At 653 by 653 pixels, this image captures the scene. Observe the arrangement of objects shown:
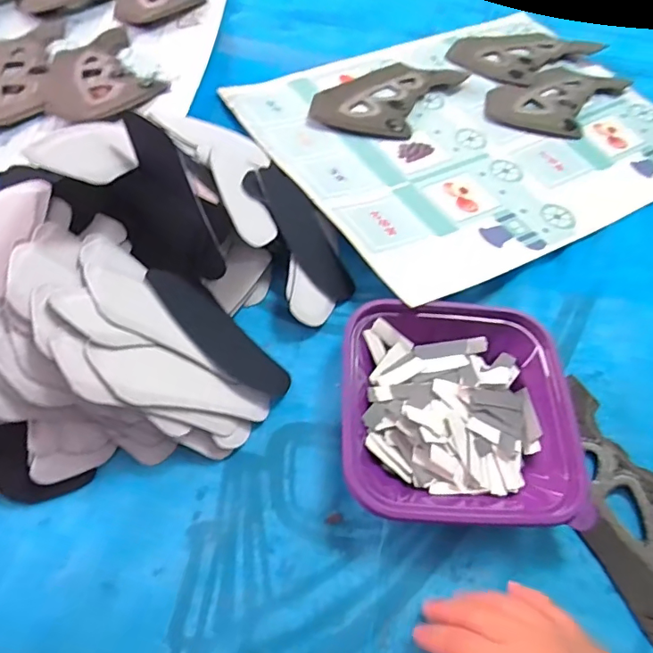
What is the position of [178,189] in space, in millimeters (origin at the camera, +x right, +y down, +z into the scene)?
(-118, -110, 405)

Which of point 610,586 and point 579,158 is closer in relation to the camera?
point 610,586

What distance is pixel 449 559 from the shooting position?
0.38m

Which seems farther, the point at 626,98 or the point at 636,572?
the point at 626,98

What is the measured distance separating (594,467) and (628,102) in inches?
21.57

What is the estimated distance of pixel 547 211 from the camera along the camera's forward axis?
1.850 feet

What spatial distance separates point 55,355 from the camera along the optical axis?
0.34 metres

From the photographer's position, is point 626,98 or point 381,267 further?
point 626,98

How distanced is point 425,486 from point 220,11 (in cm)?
71.8

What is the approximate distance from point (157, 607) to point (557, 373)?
1.149ft

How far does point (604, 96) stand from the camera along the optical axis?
0.70 metres

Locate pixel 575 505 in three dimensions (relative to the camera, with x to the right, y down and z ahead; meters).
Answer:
(0.179, 0.128, 0.363)

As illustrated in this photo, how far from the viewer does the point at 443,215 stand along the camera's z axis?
536 mm

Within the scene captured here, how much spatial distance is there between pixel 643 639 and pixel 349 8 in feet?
2.83

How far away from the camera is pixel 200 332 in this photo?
41.5 centimetres

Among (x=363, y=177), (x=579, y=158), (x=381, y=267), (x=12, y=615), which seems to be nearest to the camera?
(x=12, y=615)

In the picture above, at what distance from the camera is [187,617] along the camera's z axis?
1.115ft

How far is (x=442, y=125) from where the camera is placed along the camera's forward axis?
25.18 inches

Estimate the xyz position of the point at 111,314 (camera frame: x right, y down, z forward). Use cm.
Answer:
(-15.7, -0.9, 37.0)

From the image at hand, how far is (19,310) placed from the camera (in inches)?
13.66

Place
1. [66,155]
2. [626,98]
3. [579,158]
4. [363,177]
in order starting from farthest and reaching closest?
[626,98] → [579,158] → [363,177] → [66,155]

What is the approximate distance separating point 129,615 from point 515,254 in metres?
0.45

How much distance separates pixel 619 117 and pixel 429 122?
26.9 centimetres
